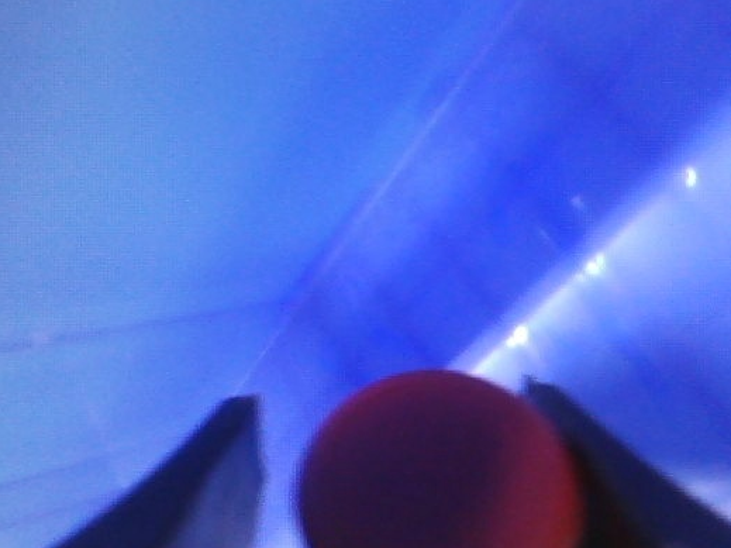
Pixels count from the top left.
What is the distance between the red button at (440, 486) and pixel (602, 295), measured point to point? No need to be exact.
about 0.06 m

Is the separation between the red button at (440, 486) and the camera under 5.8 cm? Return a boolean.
false

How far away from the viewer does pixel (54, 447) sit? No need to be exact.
about 0.18 m

